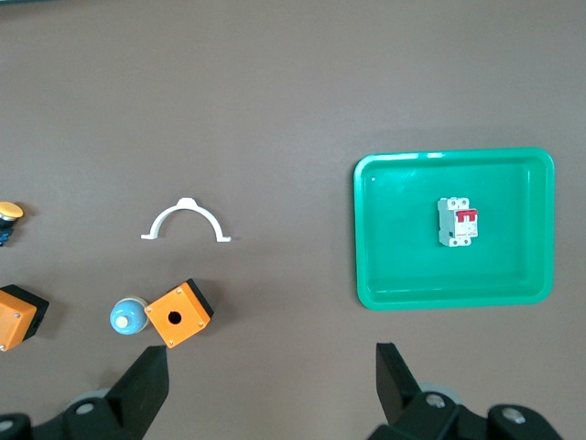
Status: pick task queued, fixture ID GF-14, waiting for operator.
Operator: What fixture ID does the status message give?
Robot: The fixture ID is GF-14.
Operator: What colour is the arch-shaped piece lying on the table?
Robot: White
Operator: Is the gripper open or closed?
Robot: It is open
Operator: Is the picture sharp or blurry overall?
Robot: Sharp
Operator: Measure how far the green tray at <394, 266> and the circuit breaker at <457, 222> are from each other. Answer in inches.
Robot: around 5.2 inches
Operator: Okay, pixel <391, 379> versus the green tray at <394, 266>: which one's closer to the camera?
Robot: pixel <391, 379>
